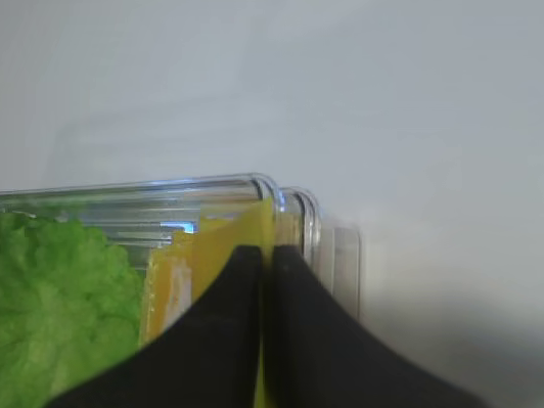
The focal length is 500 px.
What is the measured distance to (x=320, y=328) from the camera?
3.15 inches

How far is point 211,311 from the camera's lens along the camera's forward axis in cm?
8.6

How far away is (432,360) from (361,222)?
0.179ft

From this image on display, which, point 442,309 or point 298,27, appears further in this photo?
point 298,27

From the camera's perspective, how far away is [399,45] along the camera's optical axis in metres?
0.199

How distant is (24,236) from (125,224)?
0.188 ft

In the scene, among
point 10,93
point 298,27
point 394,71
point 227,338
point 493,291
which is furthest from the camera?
point 10,93

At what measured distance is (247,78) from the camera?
0.243 m

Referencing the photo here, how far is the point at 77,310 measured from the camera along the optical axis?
0.235m

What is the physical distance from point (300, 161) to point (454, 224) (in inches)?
2.81

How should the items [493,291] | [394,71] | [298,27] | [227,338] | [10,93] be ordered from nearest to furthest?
[227,338]
[493,291]
[394,71]
[298,27]
[10,93]

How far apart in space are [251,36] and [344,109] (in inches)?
2.81

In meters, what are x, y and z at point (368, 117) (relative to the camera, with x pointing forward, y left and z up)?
(0.202, -0.039, 0.035)

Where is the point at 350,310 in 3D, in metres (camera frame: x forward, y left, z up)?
(0.191, -0.030, -0.040)

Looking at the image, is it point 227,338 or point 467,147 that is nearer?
point 227,338

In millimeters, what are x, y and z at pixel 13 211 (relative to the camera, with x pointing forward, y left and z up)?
(255, 131, -3)

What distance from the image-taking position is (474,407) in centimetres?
5.5

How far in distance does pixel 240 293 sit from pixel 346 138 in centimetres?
12.7

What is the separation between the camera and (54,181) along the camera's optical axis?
32.4 centimetres

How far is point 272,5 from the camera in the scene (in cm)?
24.2

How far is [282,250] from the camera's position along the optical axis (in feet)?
0.378

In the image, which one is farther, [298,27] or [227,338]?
[298,27]

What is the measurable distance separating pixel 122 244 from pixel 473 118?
15.9 centimetres
